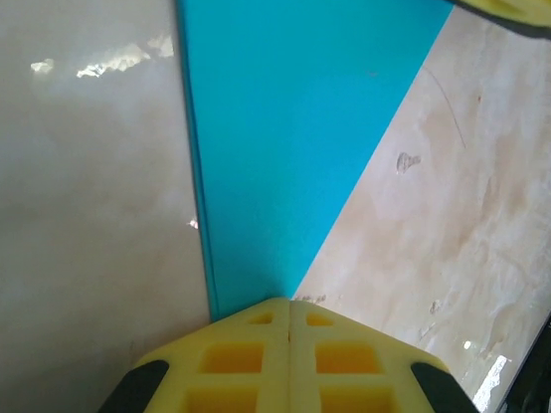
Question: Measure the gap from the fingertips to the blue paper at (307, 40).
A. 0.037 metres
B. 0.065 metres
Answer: B. 0.065 metres

